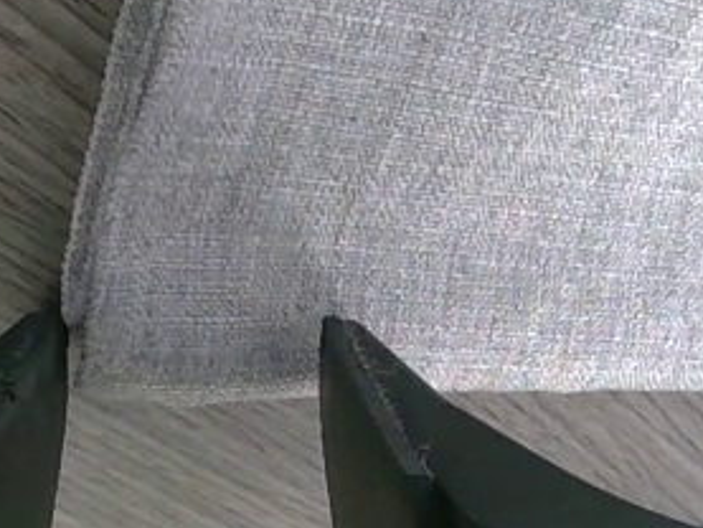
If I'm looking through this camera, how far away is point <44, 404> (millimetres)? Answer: 128 mm
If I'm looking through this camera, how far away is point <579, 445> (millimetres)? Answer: 207 mm
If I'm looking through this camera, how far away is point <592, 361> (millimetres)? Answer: 188 mm
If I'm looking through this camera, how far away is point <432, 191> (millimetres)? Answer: 159 mm
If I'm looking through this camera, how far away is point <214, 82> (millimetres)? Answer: 137 mm
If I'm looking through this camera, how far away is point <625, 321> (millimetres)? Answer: 186 mm
